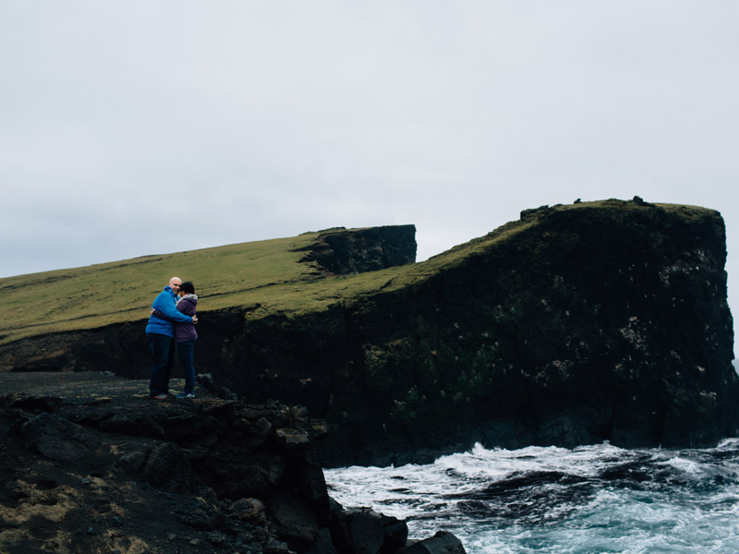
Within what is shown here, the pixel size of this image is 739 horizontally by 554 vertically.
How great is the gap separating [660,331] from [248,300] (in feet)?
109

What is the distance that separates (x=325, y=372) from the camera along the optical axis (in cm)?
3677

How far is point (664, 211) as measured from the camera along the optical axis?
43438 millimetres

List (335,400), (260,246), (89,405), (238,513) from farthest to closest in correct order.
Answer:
(260,246) > (335,400) > (89,405) > (238,513)

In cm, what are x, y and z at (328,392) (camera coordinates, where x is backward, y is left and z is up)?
(-3658, 286, -810)

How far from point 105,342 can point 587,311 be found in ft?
120

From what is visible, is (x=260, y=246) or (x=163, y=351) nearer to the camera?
(x=163, y=351)

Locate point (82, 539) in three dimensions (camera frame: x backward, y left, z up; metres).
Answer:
(-7.46, 4.02, -3.69)

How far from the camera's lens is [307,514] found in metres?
12.6

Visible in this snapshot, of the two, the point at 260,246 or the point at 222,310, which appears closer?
the point at 222,310

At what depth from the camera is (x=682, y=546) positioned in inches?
793

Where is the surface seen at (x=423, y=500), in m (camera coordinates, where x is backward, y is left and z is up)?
(-26.44, -2.75, -11.38)

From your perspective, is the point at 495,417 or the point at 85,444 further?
the point at 495,417

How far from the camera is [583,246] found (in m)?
41.7

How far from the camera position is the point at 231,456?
39.4 ft

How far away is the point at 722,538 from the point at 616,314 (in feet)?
74.2

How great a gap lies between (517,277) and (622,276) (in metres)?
8.75

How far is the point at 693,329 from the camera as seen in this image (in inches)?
1667

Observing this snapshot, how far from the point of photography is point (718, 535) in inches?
832

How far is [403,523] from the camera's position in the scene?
53.6ft

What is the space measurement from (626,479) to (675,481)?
8.91 feet

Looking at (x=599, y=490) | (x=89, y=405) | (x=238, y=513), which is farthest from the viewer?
(x=599, y=490)

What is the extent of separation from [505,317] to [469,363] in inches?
190
